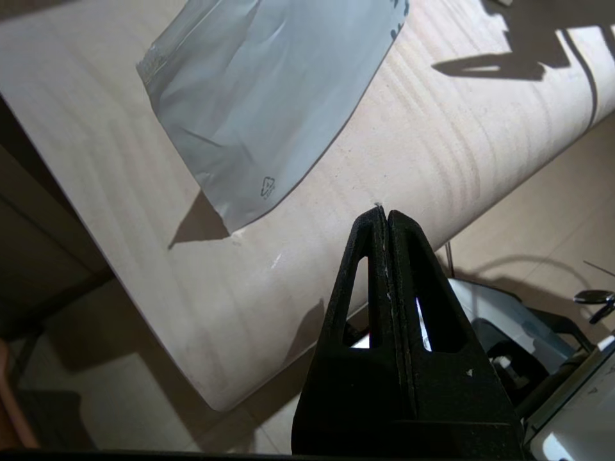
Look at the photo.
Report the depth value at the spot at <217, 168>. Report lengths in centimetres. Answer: 18.9 centimetres.
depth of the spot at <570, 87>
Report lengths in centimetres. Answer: 25.5 centimetres.
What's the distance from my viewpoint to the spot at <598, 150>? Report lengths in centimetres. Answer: 119.6 centimetres.
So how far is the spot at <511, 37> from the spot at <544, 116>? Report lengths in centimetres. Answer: 6.1 centimetres.
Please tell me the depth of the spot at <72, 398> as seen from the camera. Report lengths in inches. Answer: 36.5 inches.
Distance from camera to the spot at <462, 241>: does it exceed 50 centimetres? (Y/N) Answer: Y.
